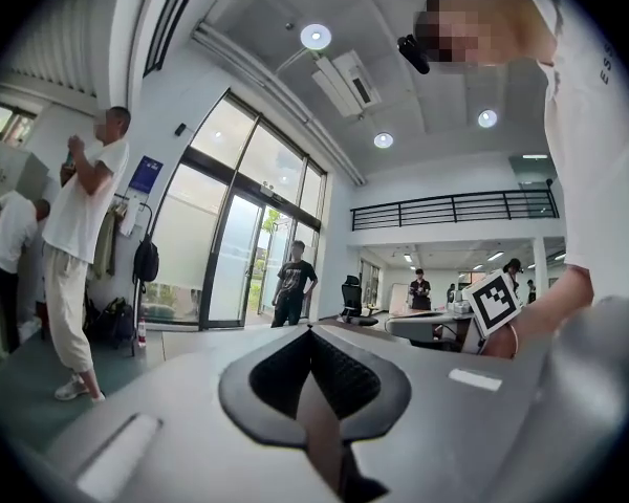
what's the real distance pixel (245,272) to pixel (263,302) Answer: 1.08 m
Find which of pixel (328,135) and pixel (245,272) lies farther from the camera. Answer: Pixel (328,135)
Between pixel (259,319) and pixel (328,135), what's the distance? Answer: 4.62 m
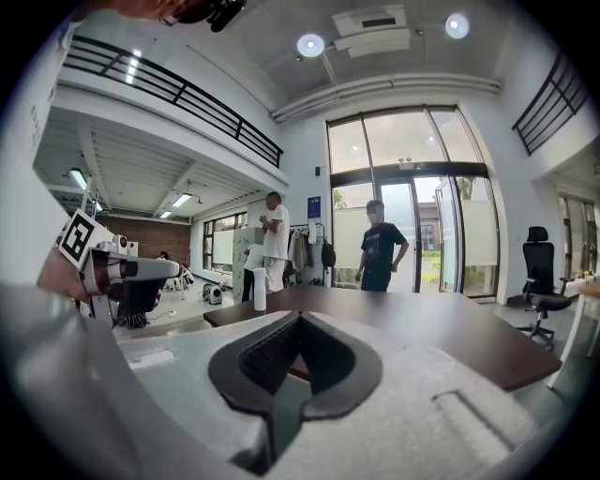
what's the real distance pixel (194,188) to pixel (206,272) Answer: 3.38 m
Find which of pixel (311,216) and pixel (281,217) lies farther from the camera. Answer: Pixel (311,216)
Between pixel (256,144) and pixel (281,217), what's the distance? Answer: 2.07 m
